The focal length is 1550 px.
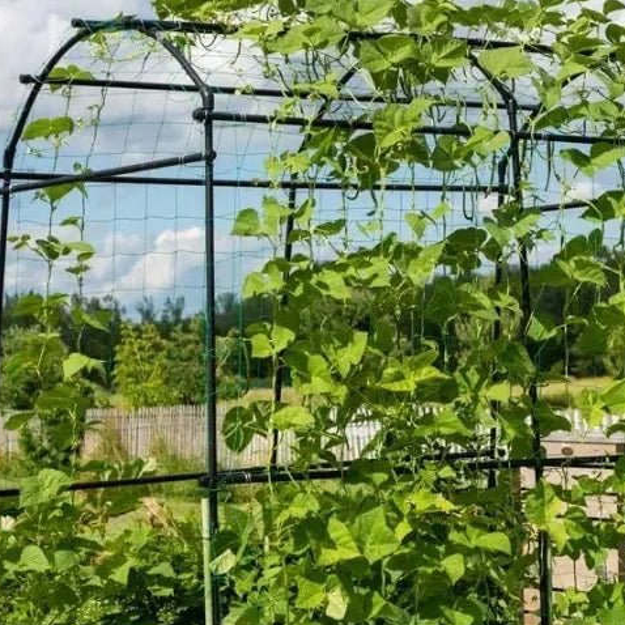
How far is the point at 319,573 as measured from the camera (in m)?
3.79

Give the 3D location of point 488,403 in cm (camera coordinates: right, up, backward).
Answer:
(46, -24, -403)

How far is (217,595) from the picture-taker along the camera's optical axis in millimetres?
3934

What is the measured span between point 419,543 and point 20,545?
137 centimetres

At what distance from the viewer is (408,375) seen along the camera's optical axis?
151 inches

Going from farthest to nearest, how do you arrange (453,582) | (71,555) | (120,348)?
(120,348), (71,555), (453,582)

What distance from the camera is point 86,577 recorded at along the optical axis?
4.83 metres

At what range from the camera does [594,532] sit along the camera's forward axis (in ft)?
13.3

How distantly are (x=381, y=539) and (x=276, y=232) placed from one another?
0.80 metres

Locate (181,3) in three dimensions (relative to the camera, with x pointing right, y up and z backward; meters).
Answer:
(-0.35, 0.82, -4.19)

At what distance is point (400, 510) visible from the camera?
3.82 meters

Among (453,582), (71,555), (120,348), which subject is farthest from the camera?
(120,348)

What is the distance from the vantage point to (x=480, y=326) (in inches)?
165

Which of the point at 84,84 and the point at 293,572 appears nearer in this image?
the point at 293,572

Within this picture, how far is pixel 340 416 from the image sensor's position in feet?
12.7

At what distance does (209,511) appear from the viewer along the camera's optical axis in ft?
12.9

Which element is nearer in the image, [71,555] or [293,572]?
[293,572]

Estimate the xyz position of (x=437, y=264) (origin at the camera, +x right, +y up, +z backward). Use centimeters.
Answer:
(31, 12, -389)

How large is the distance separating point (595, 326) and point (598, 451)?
263 cm

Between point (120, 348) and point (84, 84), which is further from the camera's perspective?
point (120, 348)

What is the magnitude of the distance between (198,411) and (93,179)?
132 cm

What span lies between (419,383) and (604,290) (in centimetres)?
88

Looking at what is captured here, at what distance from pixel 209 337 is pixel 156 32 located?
93 centimetres
